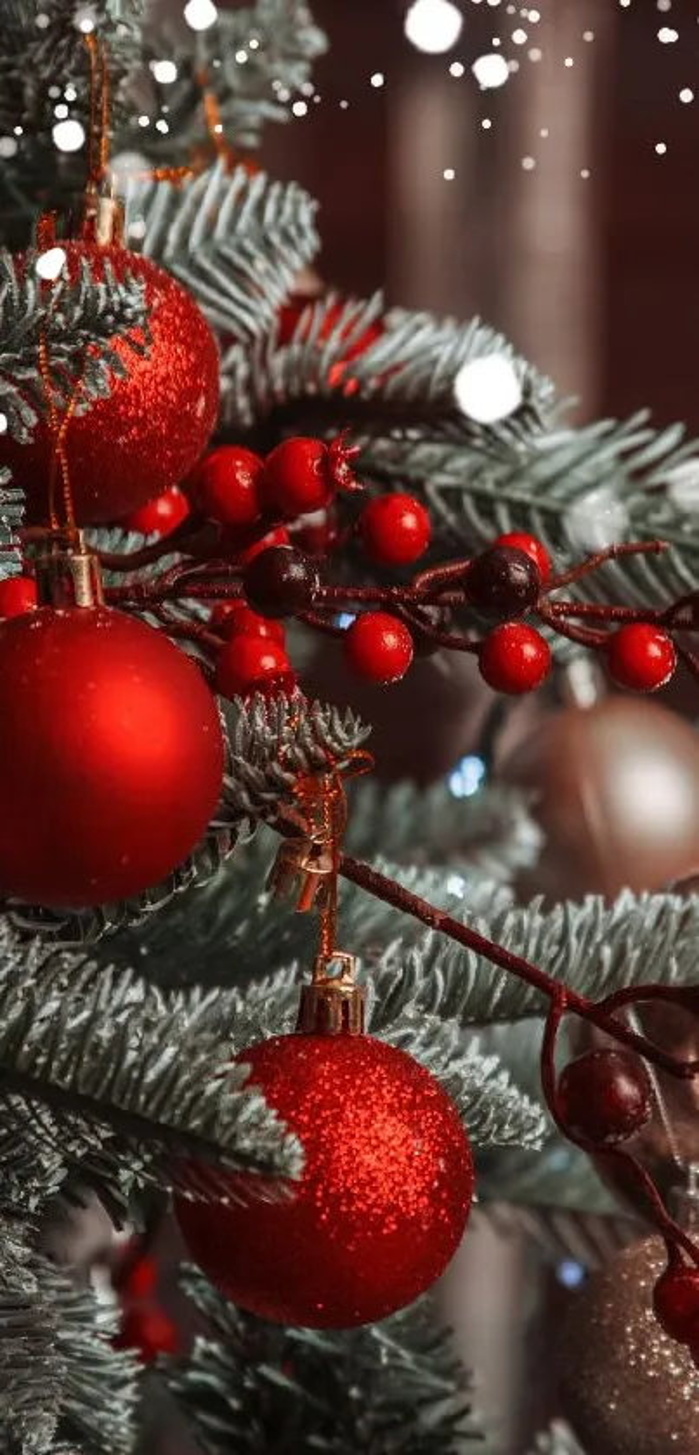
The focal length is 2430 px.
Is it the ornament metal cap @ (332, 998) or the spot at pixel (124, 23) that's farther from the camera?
spot at pixel (124, 23)
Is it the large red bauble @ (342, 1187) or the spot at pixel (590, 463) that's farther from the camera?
spot at pixel (590, 463)
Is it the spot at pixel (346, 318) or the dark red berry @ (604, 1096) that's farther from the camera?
spot at pixel (346, 318)
